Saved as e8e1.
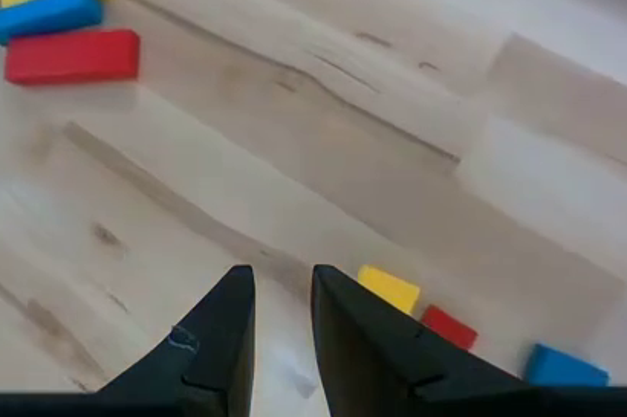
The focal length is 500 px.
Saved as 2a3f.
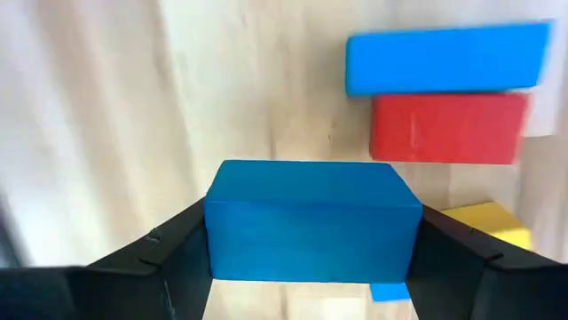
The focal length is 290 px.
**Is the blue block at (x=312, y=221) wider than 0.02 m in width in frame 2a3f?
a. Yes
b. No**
a.

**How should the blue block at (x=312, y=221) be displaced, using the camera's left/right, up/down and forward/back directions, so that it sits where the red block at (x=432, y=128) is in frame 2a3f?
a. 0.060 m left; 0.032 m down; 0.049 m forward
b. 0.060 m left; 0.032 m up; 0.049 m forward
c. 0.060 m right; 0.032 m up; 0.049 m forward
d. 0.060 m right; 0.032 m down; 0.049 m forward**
c.

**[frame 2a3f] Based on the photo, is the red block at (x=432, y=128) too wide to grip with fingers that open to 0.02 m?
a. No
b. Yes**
b.

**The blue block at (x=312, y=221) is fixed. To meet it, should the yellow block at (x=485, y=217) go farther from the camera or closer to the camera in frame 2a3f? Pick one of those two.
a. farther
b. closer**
b.

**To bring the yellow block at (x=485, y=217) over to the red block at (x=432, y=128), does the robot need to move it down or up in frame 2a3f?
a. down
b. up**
b.

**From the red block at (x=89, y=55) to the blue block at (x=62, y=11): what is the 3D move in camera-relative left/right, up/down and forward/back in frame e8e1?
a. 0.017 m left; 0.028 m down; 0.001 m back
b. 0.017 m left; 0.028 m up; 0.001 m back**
b.

